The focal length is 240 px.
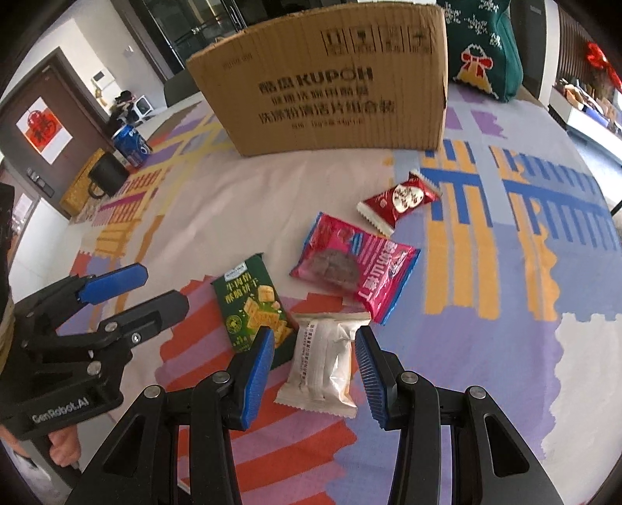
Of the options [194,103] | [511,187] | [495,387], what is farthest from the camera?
[194,103]

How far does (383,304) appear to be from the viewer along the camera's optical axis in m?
0.14

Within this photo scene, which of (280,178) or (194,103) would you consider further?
(194,103)

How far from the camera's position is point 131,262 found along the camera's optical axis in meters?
0.26

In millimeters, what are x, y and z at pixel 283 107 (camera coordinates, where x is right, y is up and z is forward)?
(-29, 153, 191)

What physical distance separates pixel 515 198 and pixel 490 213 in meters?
0.04

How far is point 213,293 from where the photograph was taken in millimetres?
194

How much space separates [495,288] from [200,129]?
52.3 cm

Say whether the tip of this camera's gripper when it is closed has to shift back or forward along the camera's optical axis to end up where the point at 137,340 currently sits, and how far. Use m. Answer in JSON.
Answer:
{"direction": "back", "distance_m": 0.041}

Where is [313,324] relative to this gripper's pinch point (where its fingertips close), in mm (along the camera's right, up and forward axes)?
(-1, 4, 4)

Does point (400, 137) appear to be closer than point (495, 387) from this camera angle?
No

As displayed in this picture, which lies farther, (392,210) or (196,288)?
(196,288)

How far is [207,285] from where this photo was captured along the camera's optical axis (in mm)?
199

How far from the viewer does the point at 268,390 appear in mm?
146

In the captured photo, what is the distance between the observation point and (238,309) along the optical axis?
6.61 inches

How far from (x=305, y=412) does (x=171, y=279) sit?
18.3 cm

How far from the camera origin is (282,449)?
12.4 centimetres

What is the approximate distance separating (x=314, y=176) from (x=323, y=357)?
0.17 metres

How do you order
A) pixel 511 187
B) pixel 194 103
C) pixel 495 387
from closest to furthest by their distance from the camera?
pixel 495 387, pixel 511 187, pixel 194 103

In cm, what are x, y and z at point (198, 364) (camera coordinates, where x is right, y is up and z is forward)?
(-9.4, -7.9, 16.7)

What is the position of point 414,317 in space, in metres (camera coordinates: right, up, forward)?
(0.065, -0.033, 0.143)

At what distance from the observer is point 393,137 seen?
199 mm

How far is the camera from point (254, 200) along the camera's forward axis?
0.23m

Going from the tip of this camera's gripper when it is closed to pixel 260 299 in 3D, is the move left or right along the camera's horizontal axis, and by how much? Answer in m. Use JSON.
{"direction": "left", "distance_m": 0.040}

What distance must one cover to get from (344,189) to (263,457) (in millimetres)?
225

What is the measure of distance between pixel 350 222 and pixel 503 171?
17.3cm

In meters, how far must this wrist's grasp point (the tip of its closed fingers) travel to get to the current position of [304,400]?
0.04
